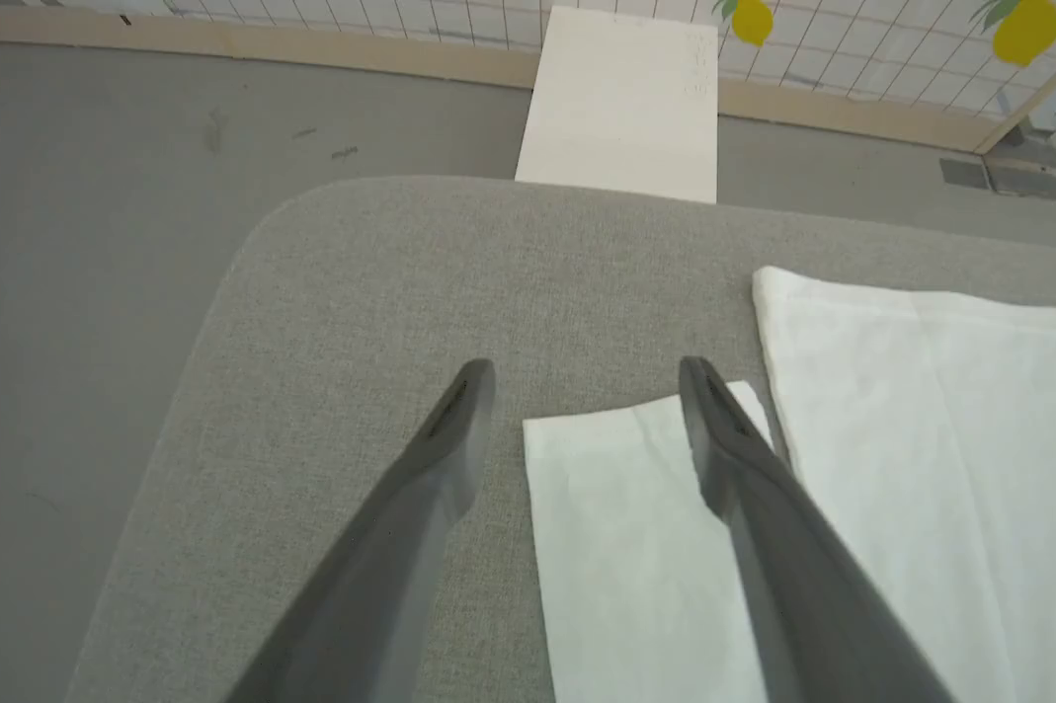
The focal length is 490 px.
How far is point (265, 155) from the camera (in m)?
0.729
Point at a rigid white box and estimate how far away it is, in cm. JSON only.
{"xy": [619, 99], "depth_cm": 58.2}
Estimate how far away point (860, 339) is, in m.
0.232
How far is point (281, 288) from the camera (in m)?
0.256
